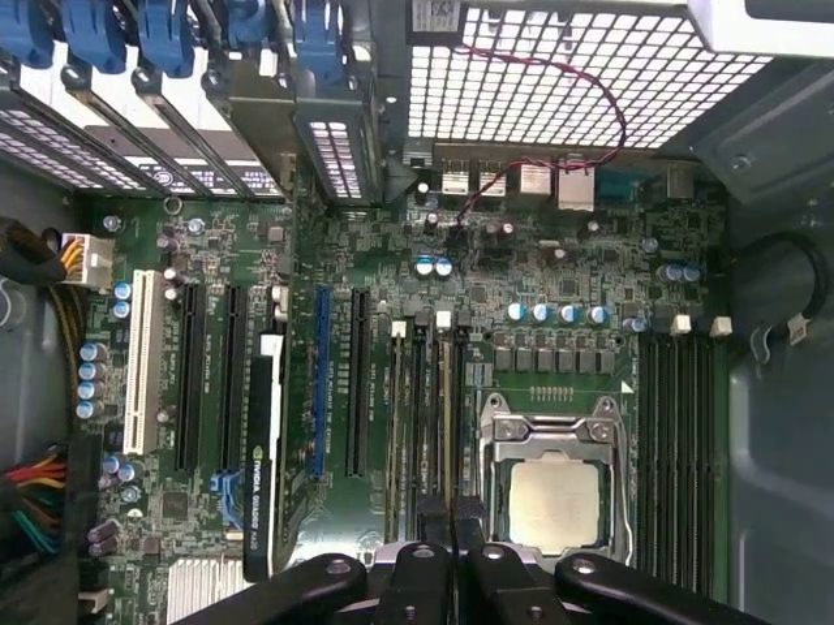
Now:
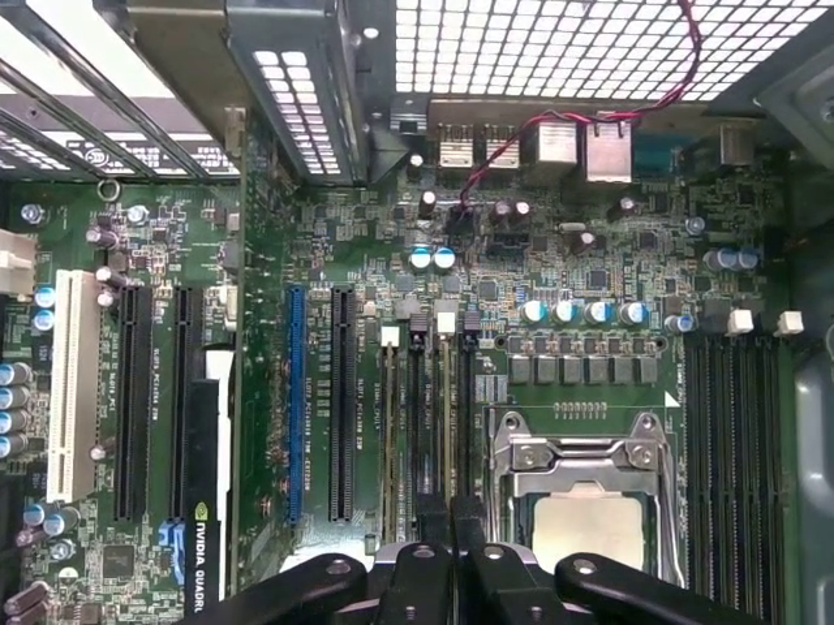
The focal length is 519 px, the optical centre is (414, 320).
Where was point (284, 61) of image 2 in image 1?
[330, 127]
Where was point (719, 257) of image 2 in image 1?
[668, 271]
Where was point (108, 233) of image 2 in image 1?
[172, 240]
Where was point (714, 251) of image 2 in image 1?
[665, 266]
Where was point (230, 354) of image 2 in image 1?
[280, 337]
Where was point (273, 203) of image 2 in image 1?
[311, 223]
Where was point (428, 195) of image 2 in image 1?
[431, 216]
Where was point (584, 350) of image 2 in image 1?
[556, 345]
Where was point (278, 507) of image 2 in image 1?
[307, 461]
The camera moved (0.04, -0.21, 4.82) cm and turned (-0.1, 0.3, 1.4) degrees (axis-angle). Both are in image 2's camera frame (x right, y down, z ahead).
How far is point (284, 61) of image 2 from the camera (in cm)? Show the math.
In image 1: (330, 127)
Lens distortion: small
Corrected for the turn = (330, 127) rotated by (0.1, -0.3, -1.4) degrees = (322, 128)
Parallax in y = 128 - 61 = 67 px
Pixels from centre = 128 - 320 = -192 px
Depth = (focal length × move down - pixels from centre × move ahead) / parallax = (519 × (-0.21) - (-192) × 4.82) / 67 = (-108.99 - (-925.44)) / 67 = 816.45 / 67 = 12.2 cm
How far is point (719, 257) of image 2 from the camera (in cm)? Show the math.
In image 1: (668, 271)
Lens distortion: small
Corrected for the turn = (668, 271) rotated by (0.1, -0.3, -1.4) degrees = (663, 264)
Parallax in x = 663 - 719 = -56 px
Pixels from centre = 663 - 414 = 249 px
Depth = (focal length × move right - pixels from centre × move ahead) / parallax = (519 × 0.04 - 249 × 4.82) / (-56) = (20.76 - 1200.18) / (-56) = -1179.42 / (-56) = 21.1 cm
